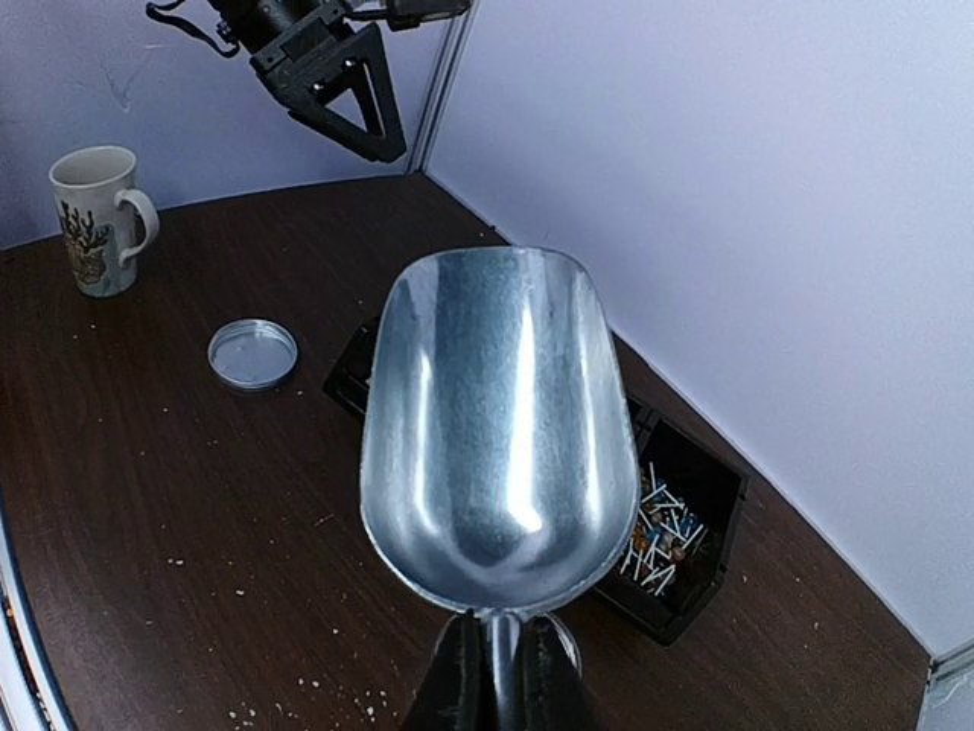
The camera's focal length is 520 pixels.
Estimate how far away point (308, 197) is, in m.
0.696
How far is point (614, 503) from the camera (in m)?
0.103
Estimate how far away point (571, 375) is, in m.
0.127
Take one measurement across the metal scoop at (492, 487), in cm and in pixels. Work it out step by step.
Physical span ~ 5.6 cm
Endpoints: (361, 487), (638, 487)
Span in the image = 638 - 361 = 277 px
